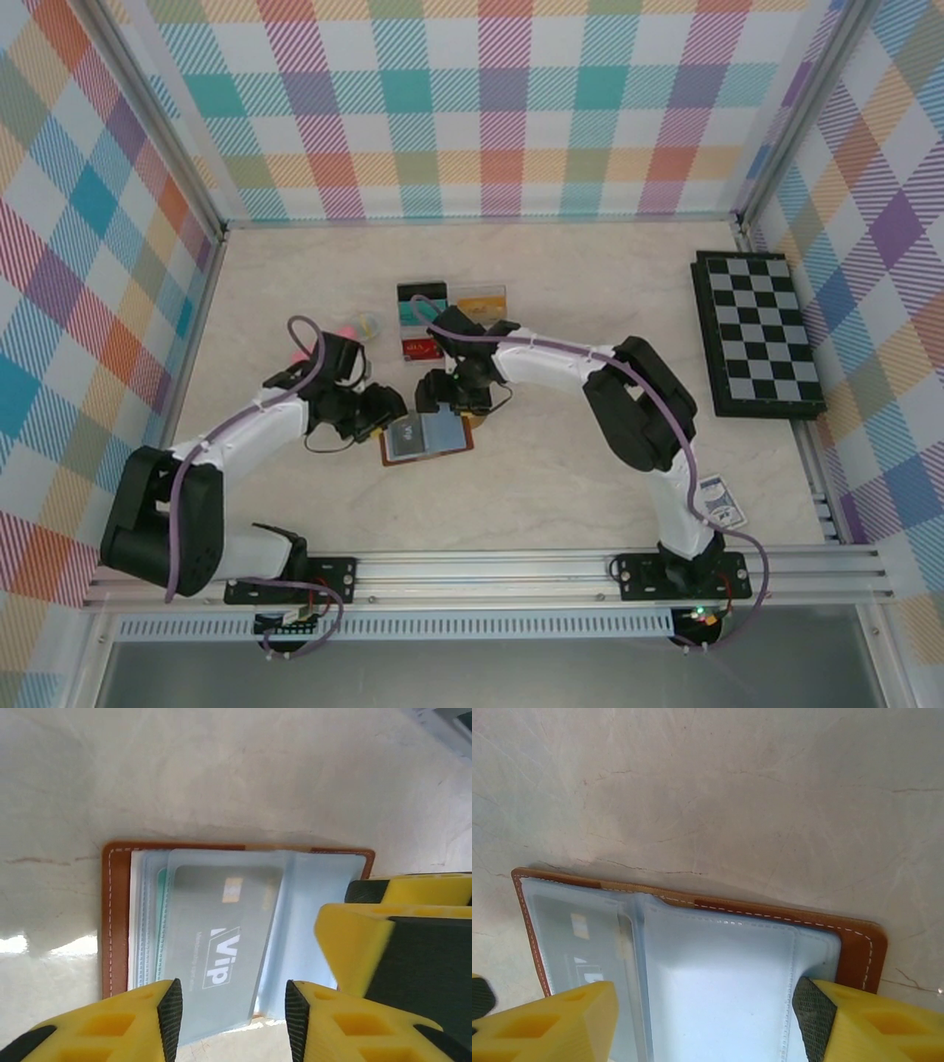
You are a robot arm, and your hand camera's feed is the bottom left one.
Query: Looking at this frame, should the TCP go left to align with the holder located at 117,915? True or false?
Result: True
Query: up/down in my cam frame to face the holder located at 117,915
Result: Up
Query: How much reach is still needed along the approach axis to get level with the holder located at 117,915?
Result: About 2.3 cm
